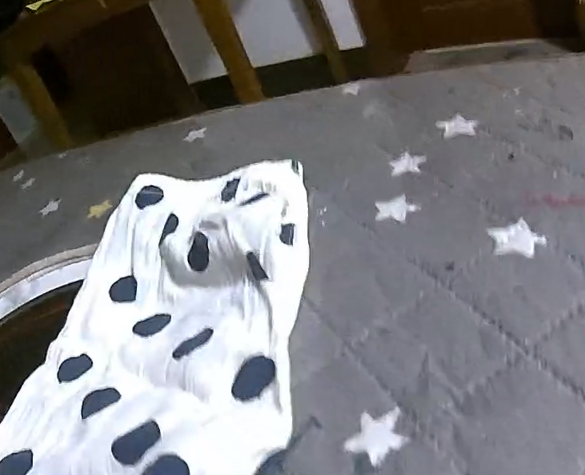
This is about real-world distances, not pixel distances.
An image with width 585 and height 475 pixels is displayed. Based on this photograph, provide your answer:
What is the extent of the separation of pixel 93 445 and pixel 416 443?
0.427 feet

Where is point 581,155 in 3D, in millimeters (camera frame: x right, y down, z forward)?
(159, -51, 302)

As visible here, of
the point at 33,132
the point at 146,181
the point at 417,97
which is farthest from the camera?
the point at 33,132

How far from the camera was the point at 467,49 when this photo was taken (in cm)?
215.2

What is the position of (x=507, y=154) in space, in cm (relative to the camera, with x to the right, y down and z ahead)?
(12.2, -5.1, 32.4)

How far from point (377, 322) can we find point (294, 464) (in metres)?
0.075

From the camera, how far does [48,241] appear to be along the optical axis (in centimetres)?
45.3

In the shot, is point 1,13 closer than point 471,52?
No

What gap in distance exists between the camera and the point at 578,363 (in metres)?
0.200

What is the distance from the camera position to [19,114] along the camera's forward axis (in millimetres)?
3455

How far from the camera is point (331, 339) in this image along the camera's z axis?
0.254m

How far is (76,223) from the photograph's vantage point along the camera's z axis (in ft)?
1.495

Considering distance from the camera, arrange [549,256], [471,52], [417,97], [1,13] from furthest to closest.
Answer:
[1,13]
[471,52]
[417,97]
[549,256]

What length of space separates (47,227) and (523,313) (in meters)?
0.390

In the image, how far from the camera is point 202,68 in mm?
2426

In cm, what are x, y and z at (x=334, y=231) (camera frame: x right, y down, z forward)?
(2.2, -0.3, 31.9)

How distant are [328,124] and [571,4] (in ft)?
6.514

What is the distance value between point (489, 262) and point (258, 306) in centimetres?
10.6

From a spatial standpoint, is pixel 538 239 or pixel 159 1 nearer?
pixel 538 239

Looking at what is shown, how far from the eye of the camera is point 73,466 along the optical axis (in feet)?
0.730

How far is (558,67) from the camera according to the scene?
0.395m

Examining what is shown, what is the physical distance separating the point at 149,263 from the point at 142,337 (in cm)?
5.6

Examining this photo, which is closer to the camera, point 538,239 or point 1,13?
point 538,239
